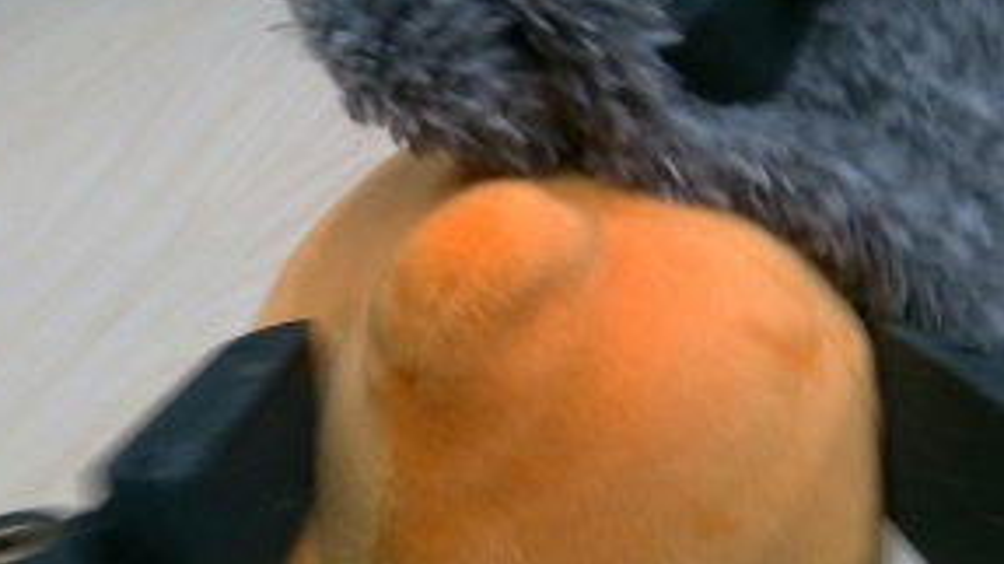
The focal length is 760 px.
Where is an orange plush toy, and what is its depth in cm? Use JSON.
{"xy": [589, 488], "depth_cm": 7.1}
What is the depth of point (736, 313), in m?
0.074
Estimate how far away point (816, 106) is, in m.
0.100
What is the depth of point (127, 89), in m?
0.372
